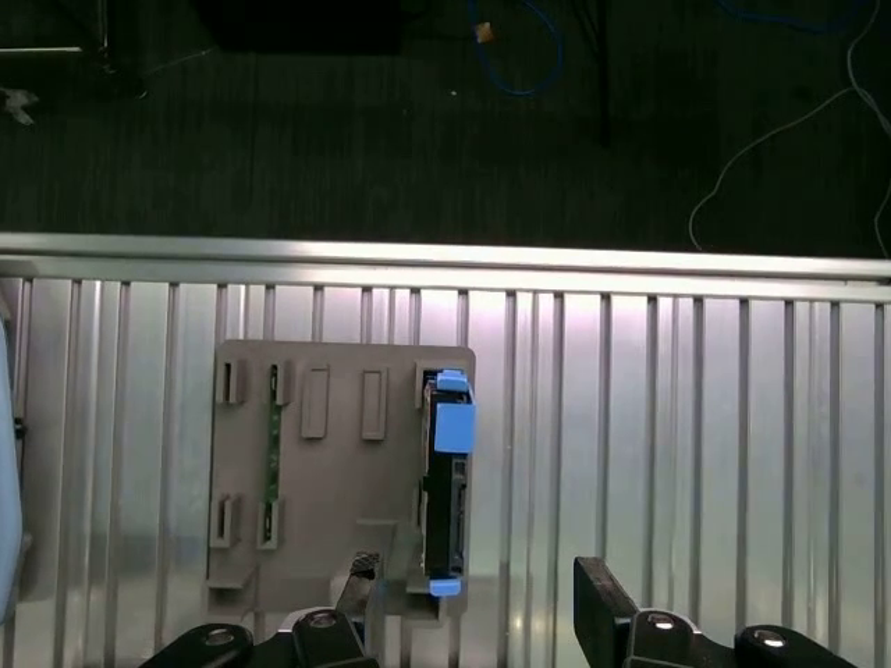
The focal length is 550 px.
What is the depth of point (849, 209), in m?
1.314
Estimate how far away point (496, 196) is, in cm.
127.3
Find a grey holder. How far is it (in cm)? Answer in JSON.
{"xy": [348, 397], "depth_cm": 44.1}
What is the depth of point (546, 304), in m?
0.459
